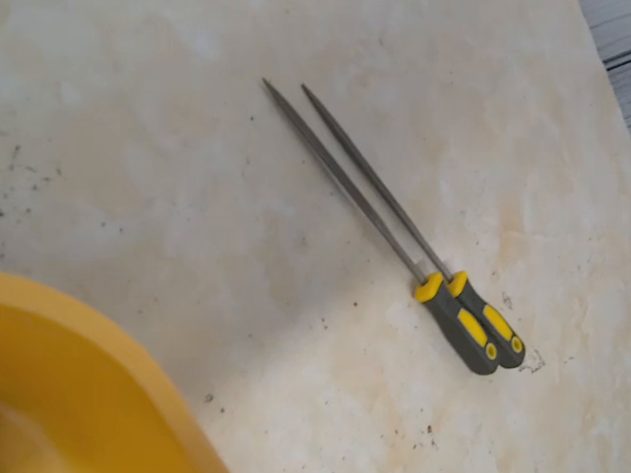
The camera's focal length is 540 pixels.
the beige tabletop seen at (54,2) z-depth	19.6 centimeters
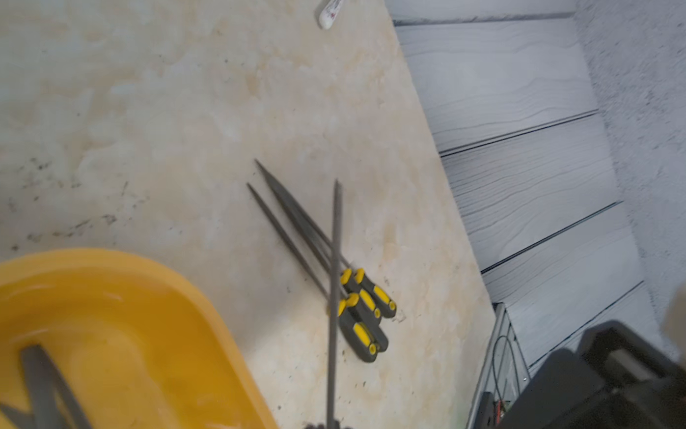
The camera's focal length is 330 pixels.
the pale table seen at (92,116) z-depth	16.7 centimeters
